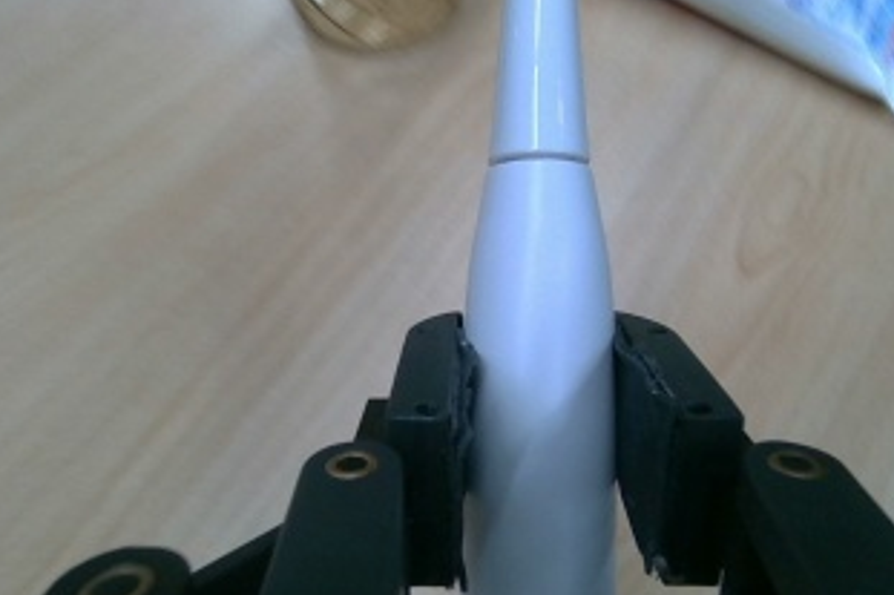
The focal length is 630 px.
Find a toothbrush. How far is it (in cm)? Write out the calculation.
Location: (541, 317)
Edge pixels: (467, 330), (610, 330)
Size in the image = 610 − 467 = 143 px
Actual size ≈ 2.1 cm
Distance from the camera = focal length × actual size ÷ size in the image = 630 × 2.1 ÷ 143 = 9.3 cm
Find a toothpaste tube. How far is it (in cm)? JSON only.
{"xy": [863, 33], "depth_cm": 21.6}
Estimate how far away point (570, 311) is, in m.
0.089
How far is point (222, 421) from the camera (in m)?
0.198
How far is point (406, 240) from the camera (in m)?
0.216
